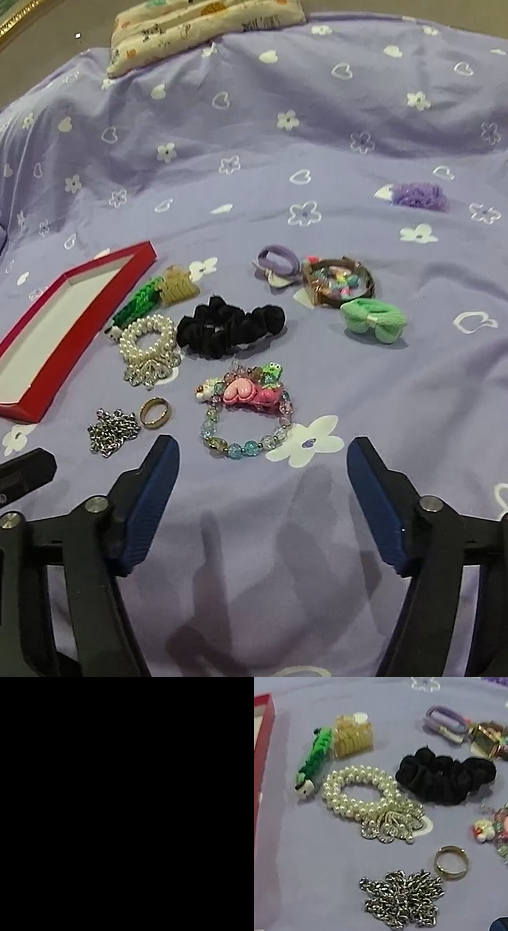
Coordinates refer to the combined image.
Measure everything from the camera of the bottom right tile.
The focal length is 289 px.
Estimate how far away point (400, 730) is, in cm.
29.8
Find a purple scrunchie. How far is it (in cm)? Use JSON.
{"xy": [504, 677], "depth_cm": 37.0}
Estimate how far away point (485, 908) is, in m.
0.165
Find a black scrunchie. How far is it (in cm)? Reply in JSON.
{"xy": [443, 776], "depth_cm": 22.7}
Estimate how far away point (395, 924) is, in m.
0.161
